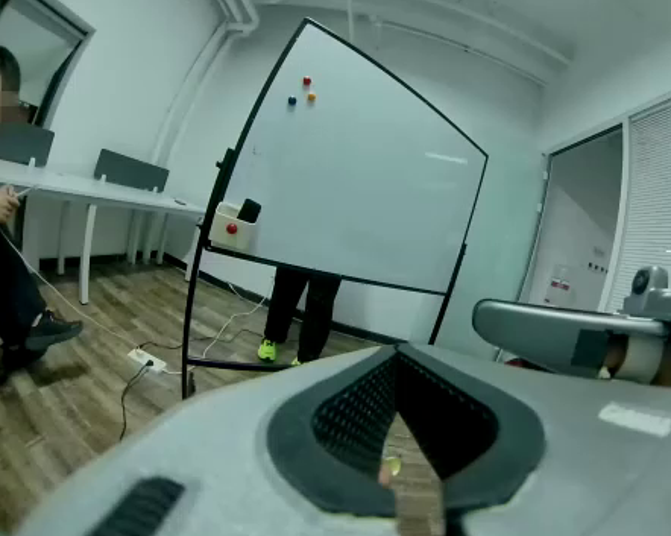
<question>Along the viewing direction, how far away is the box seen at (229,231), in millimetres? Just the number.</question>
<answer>634</answer>
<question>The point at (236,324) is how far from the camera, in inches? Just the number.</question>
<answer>75</answer>
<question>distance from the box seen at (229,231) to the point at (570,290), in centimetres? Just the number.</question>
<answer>266</answer>
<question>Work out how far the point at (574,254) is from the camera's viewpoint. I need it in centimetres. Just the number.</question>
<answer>141</answer>
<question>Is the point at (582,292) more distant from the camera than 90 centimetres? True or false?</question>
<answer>True</answer>
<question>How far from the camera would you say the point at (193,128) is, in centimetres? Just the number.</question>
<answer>214</answer>
